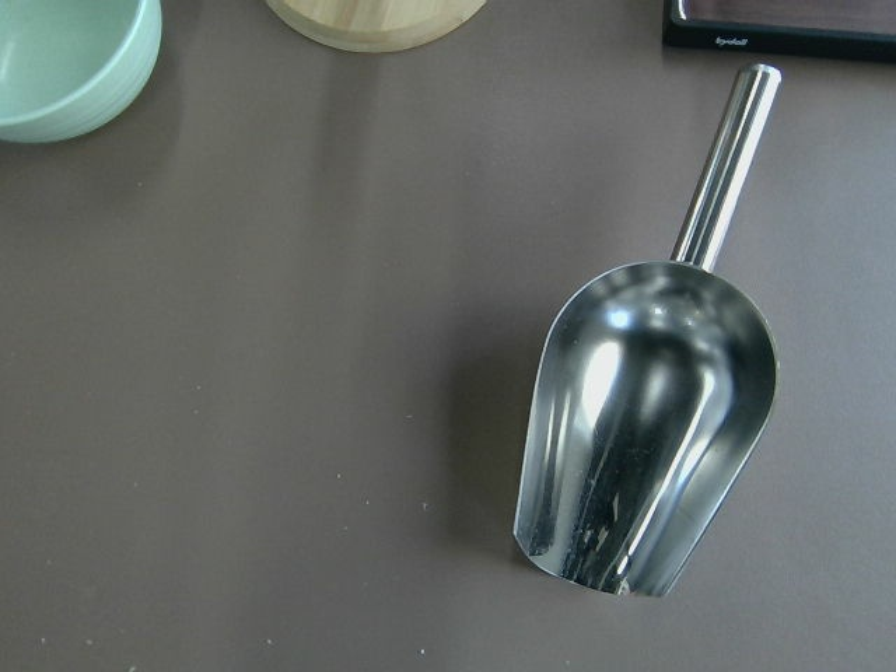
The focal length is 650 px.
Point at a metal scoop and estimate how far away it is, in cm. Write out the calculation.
Location: (651, 405)
Opposite edges: (566, 304), (773, 346)
Apparent size = sqrt((773 - 566)^2 + (346 - 304)^2) = 211 px
Actual size: about 8.6 cm
Distance from the camera = focal length * actual size / apparent size = 650 * 8.6 / 211 = 26.5 cm
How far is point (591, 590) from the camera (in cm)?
29.4
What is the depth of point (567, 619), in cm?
29.2
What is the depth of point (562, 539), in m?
0.285
